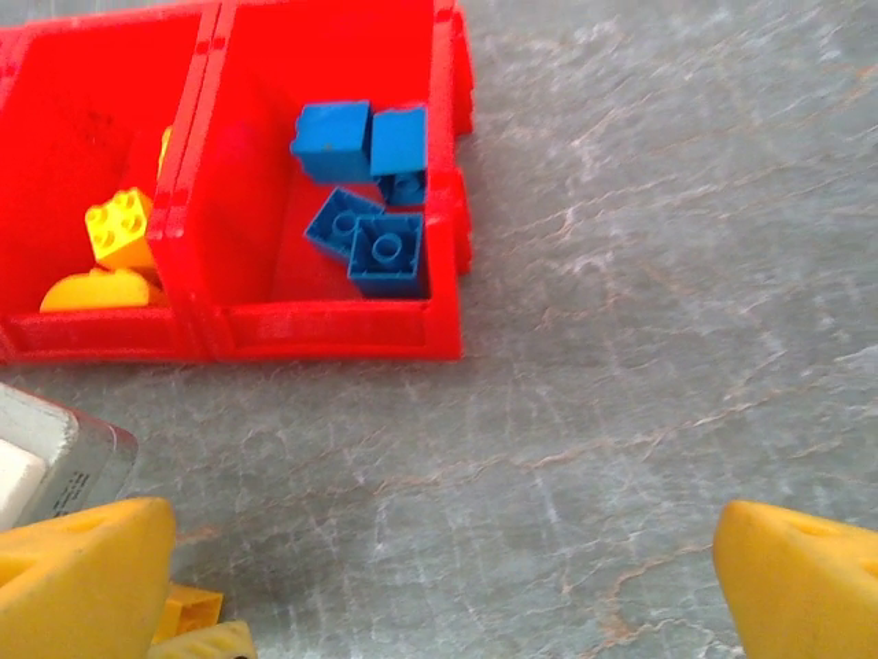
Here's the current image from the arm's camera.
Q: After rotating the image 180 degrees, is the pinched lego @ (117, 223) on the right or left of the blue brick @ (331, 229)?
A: right
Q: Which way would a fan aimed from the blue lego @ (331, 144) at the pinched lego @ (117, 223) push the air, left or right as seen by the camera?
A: left
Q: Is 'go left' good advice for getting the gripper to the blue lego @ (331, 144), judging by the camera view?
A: yes
